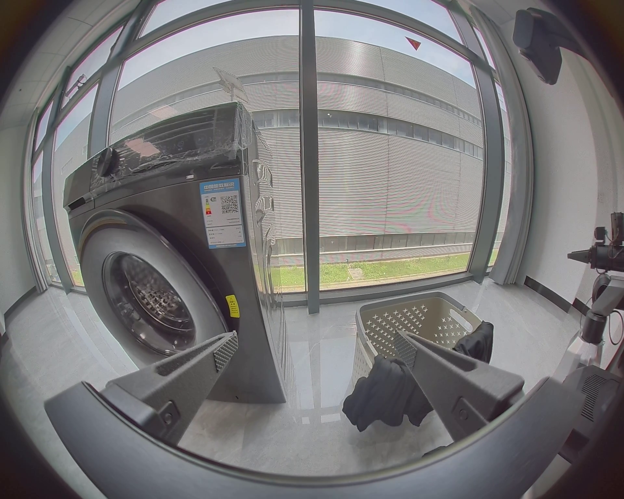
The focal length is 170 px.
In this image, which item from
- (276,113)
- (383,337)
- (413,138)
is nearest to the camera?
(383,337)

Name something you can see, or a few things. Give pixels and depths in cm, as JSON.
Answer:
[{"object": "basket", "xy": [417, 322], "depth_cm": 55.4}]

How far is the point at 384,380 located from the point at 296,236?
77.7cm

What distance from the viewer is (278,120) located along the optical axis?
72.4cm

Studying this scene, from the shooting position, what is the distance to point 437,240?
3.526 ft

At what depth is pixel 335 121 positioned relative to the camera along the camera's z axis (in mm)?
755

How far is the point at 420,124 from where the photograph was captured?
0.779 metres

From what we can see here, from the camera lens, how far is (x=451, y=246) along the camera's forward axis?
1110 millimetres

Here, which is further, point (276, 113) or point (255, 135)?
point (276, 113)

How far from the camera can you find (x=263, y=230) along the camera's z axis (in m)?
0.377

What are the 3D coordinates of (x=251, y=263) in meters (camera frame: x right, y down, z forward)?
(-0.102, 0.025, 0.278)

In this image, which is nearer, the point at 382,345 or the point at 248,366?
the point at 248,366

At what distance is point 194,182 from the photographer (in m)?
0.219

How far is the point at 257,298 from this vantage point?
0.303m

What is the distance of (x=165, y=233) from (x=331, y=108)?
94.2cm

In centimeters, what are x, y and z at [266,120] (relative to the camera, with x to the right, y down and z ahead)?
(-22.8, -65.9, 71.8)

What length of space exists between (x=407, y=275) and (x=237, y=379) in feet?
3.956

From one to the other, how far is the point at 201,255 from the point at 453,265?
66.26 inches
